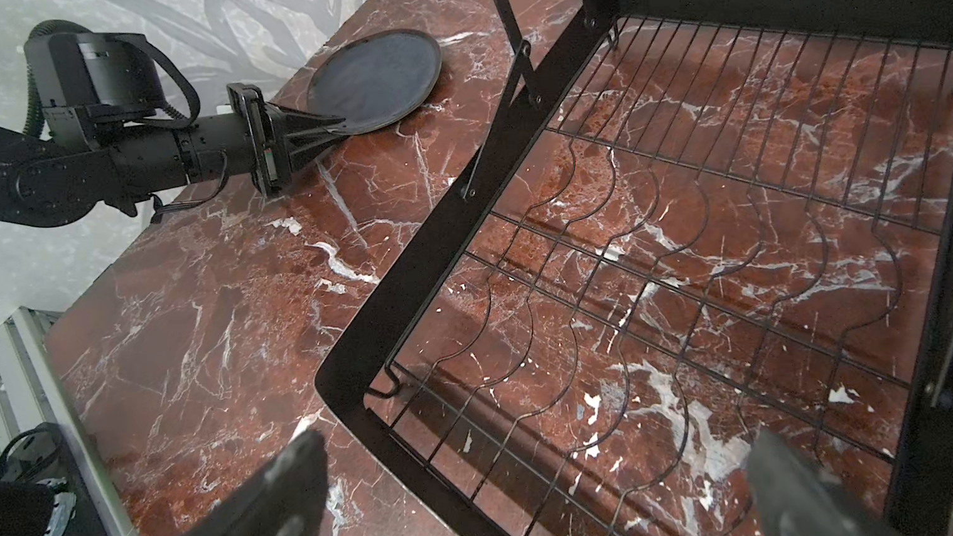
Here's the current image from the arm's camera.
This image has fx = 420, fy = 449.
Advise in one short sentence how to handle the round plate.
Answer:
Grip it firmly by the rim and keep it steady so it doesn't slip or chip.
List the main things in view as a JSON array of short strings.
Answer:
["black wire rack", "dark round plate", "black robot arm with gripper", "reddish-brown marbled surface"]
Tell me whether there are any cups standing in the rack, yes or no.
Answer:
No, there are none.
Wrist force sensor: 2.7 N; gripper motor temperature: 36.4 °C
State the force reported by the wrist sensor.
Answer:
2.7 N
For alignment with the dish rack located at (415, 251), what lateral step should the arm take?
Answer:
8.5 cm left.
